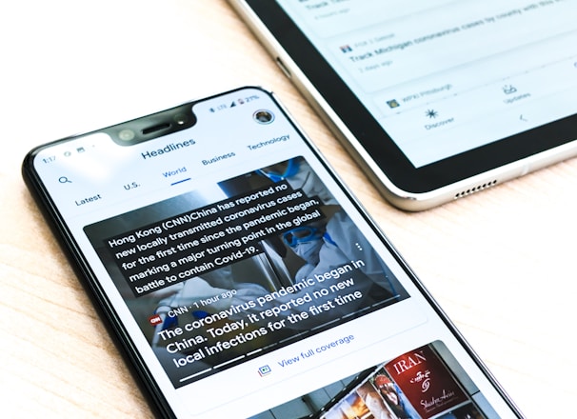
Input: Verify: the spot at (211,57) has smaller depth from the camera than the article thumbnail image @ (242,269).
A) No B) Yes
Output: A
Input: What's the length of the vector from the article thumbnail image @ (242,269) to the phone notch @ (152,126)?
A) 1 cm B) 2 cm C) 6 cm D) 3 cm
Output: C
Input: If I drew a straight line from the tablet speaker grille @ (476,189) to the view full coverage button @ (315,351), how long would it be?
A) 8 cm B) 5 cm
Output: A
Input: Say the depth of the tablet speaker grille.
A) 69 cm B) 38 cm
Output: B
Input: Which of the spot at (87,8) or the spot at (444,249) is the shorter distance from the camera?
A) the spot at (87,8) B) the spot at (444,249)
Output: B
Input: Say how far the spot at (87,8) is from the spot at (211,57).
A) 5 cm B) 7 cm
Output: A
